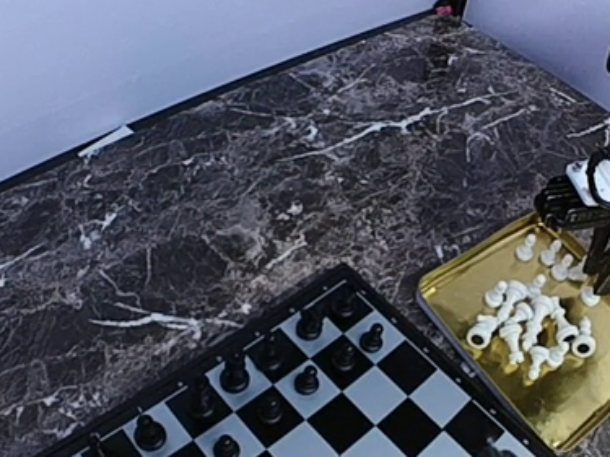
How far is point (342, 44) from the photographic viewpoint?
687 mm

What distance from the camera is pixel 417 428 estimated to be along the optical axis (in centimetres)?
34.1

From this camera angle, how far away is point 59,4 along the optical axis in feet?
1.354

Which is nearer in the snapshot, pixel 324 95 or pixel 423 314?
pixel 423 314

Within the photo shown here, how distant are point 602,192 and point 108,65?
0.432 metres

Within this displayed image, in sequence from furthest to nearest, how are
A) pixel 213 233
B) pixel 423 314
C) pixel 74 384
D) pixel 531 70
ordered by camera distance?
pixel 531 70 > pixel 213 233 > pixel 423 314 > pixel 74 384

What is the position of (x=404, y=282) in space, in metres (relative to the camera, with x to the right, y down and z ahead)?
(0.079, 0.043, 0.439)

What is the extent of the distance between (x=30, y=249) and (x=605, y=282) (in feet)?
1.507

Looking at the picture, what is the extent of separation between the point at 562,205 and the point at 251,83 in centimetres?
37.2

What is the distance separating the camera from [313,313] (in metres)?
0.369

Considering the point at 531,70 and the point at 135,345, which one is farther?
the point at 531,70

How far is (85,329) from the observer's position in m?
0.377

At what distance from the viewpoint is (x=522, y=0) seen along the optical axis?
29.57 inches

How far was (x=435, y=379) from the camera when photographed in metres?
0.366

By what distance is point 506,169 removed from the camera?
0.545 meters

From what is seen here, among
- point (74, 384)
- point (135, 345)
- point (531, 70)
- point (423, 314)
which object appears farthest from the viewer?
point (531, 70)

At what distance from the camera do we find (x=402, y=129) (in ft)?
1.866

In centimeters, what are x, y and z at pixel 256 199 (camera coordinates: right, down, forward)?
(-4.2, -2.5, 48.0)

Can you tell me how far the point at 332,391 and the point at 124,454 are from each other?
137mm

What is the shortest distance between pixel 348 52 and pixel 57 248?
418 millimetres

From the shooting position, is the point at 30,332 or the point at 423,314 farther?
the point at 423,314

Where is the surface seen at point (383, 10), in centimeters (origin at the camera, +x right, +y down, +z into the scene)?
(11.2, -30.3, 73.6)

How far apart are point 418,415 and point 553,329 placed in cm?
14.7
